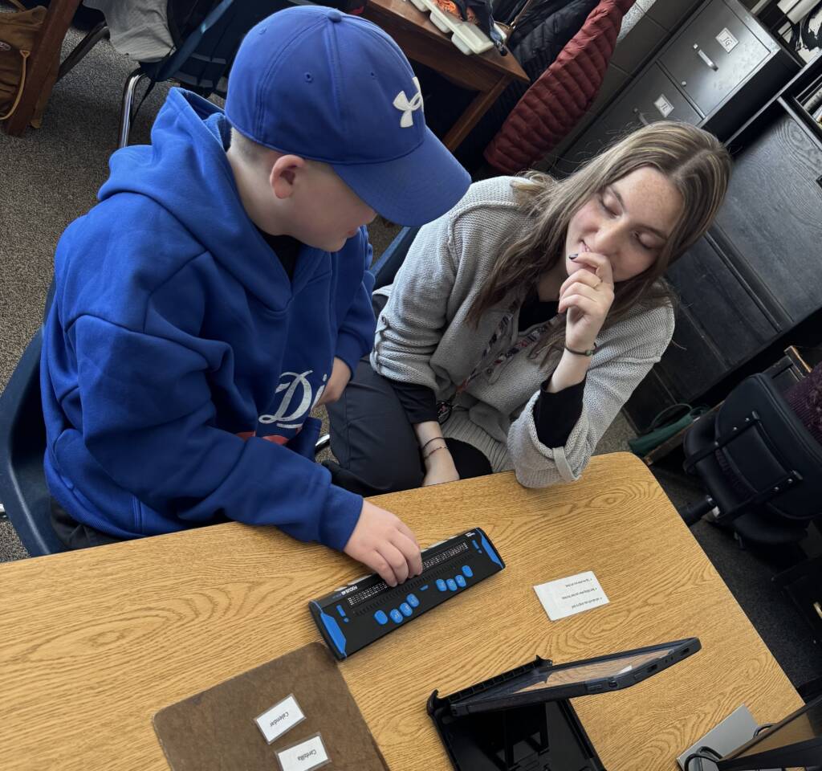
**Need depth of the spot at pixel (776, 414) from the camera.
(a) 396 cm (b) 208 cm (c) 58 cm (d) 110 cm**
b

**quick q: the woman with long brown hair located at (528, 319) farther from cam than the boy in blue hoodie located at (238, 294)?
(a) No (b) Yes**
b

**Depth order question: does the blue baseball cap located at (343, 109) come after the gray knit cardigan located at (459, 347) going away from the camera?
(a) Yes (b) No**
b

